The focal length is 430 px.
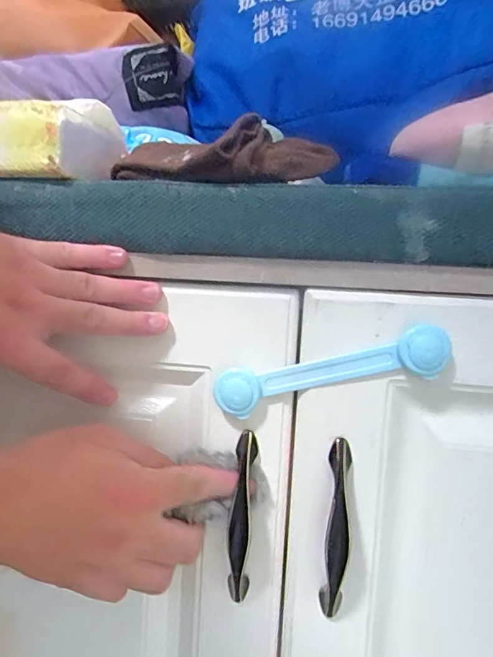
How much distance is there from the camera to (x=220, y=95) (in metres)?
0.491

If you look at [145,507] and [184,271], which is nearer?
[145,507]

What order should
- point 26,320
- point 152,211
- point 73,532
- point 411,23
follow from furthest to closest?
point 411,23
point 152,211
point 26,320
point 73,532

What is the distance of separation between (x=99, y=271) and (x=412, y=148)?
0.244 meters

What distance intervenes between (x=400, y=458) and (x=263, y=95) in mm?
399

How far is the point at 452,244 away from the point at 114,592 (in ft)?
1.045

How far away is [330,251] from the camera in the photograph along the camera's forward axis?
28.8cm

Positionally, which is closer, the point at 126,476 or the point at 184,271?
the point at 126,476

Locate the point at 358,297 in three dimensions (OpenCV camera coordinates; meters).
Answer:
(0.076, -0.021, 0.292)

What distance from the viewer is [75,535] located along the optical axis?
9.73 inches

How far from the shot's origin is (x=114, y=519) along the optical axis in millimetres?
255

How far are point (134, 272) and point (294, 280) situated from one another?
116mm

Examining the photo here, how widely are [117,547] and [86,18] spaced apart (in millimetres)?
630

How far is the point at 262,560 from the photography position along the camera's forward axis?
1.032ft

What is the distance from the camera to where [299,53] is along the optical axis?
470mm

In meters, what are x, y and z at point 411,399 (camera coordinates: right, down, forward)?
(0.113, 0.049, 0.294)

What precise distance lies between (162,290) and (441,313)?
0.635ft

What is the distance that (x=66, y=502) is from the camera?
239mm

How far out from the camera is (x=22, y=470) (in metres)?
0.236

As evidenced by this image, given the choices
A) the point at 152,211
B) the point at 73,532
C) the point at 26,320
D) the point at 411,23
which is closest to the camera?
the point at 73,532

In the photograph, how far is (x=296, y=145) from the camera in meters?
0.323

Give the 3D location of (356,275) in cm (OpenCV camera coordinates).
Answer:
(7.5, -3.6, 29.1)

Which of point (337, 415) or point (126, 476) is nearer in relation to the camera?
point (126, 476)
